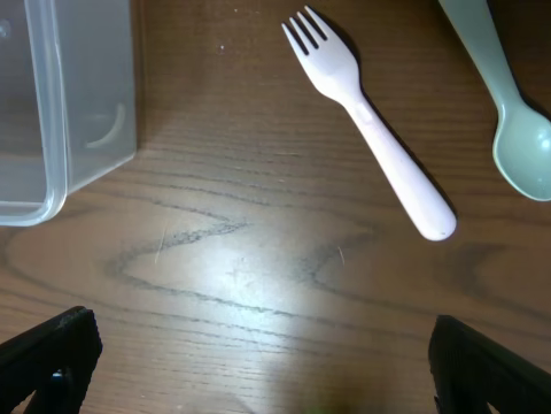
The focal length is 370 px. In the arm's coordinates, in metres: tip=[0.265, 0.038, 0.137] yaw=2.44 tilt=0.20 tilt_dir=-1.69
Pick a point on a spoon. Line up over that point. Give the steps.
Spoon: pixel (528, 147)
Where the gripper would land: (285, 199)
Offset right in the picture ≈ 0.133 m
Offset up in the picture ≈ 0.038 m
Picture right, in the arm's axes = (cos(yaw), sin(yaw)) = (cos(2.44), sin(2.44)) = (-0.764, 0.645)
Picture up, in the arm's axes = (-sin(yaw), cos(yaw)) = (-0.645, -0.764)
Move = offset right × picture right + offset up × picture up = 0.133 × (-0.764, 0.645) + 0.038 × (-0.645, -0.764) = (-0.126, 0.057) m
Goal = tip + move = (0.265, 0.038) + (-0.126, 0.057) = (0.139, 0.095) m
Length of the move = √((-0.126)² + 0.057²) = 0.138 m
Lined up before moving (within 0.02 m)? 0.138 ≥ 0.02, so no
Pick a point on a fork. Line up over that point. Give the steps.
Fork: pixel (326, 58)
Where the gripper would land: (285, 199)
Offset right in the picture ≈ 0.021 m
Offset up in the picture ≈ 0.084 m
Picture right, in the arm's axes = (cos(yaw), sin(yaw)) = (cos(2.44), sin(2.44)) = (-0.764, 0.645)
Picture up, in the arm's axes = (-sin(yaw), cos(yaw)) = (-0.645, -0.764)
Move = offset right × picture right + offset up × picture up = 0.021 × (-0.764, 0.645) + 0.084 × (-0.645, -0.764) = (-0.070, -0.051) m
Goal = tip + move = (0.265, 0.038) + (-0.070, -0.051) = (0.195, -0.013) m
Length of the move = √((-0.070)² + (-0.051)²) = 0.087 m
Lined up before moving (within 0.02 m)? 0.087 ≥ 0.02, so no
